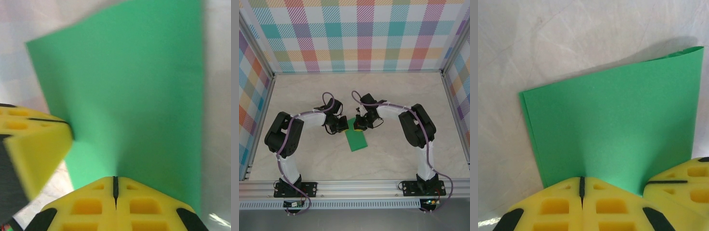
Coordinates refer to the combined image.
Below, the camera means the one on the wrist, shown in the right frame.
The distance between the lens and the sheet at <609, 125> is 89 mm.
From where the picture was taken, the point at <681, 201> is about 91 mm away.
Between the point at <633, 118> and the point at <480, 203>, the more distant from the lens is the point at <633, 118>.
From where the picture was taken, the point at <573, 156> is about 84 mm away.
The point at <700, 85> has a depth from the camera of 120 mm.
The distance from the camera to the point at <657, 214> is 61 mm.
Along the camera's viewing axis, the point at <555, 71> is 67 mm out.
